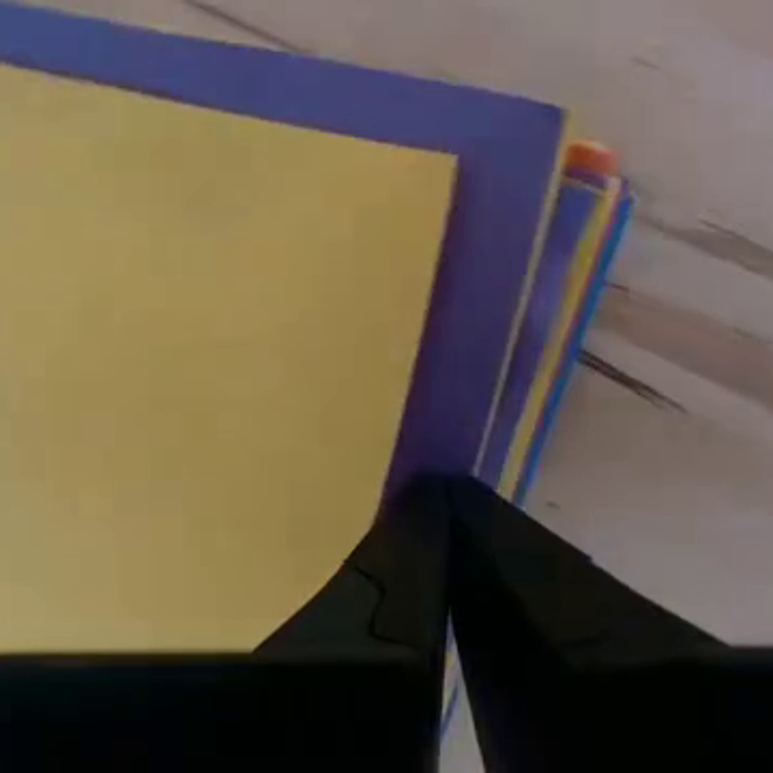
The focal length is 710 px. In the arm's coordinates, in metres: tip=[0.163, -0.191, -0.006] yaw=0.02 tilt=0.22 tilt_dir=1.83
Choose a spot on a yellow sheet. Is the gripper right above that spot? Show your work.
Yellow sheet: at (46, 368)
Where the gripper would land: (456, 506)
Gap right in the image ≈ -0.066 m
Gap up in the image ≈ 0.021 m
Image right, in the arm's axes = (cos(yaw), sin(yaw)) = (cos(0.02), sin(0.02)) = (1.000, 0.020)
Image up, in the arm's axes = (-sin(yaw), cos(yaw)) = (-0.020, 1.000)
Move = gap right * image right + gap up * image up = -0.066 * (1.000, 0.020) + 0.021 * (-0.020, 1.000) = (-0.066, 0.020) m
Goal = tip + move = (0.163, -0.191) + (-0.066, 0.020) = (0.097, -0.171) m
Distance to move = sqrt((-0.066)^2 + 0.020^2) = 0.069 m
Lined up (within 0.02 m)? 0.069 >= 0.02, so no
